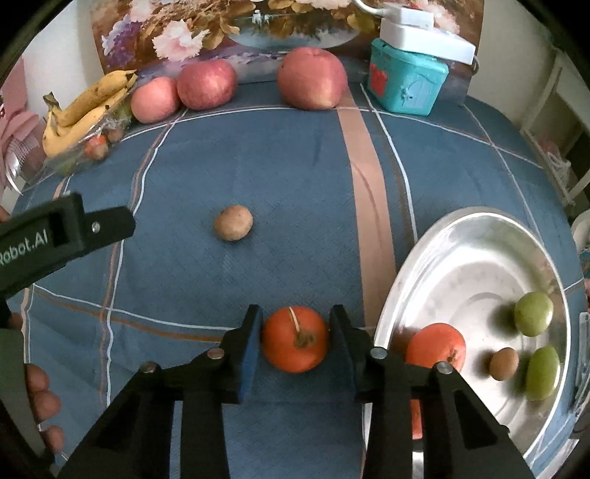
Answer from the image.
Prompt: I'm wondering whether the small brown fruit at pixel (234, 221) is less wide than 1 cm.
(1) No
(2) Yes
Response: 1

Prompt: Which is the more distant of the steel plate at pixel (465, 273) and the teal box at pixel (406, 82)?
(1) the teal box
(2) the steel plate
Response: 1

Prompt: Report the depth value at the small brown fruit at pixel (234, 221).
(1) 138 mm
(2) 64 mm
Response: 1

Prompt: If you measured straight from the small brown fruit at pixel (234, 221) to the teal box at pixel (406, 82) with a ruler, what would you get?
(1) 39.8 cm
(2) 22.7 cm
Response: 2

